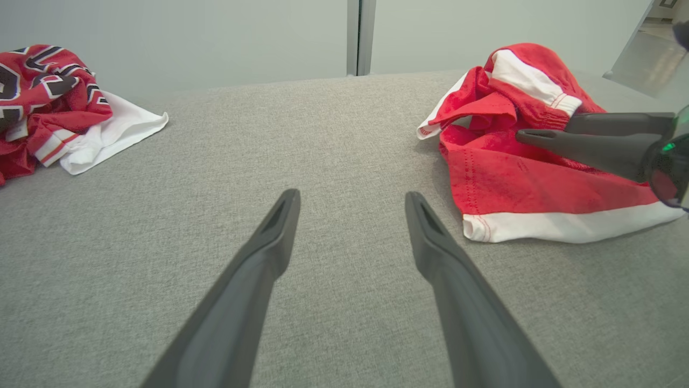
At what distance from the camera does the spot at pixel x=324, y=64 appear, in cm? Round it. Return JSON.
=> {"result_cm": 76}
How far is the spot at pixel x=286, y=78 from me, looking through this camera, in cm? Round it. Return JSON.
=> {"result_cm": 75}
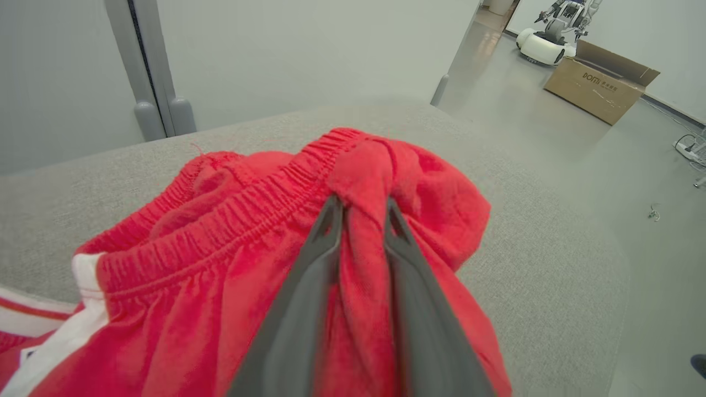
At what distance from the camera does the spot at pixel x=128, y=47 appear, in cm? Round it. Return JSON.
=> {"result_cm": 48}
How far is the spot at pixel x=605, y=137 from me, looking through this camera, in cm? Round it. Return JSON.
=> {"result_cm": 211}
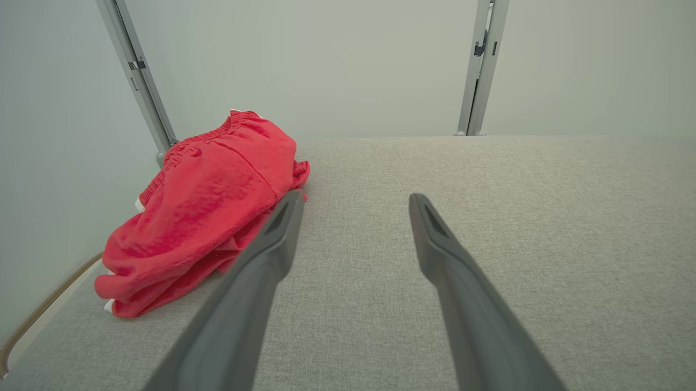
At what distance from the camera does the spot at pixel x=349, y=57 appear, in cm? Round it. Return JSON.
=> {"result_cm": 76}
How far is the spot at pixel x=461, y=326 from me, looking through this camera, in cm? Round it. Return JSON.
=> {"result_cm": 6}
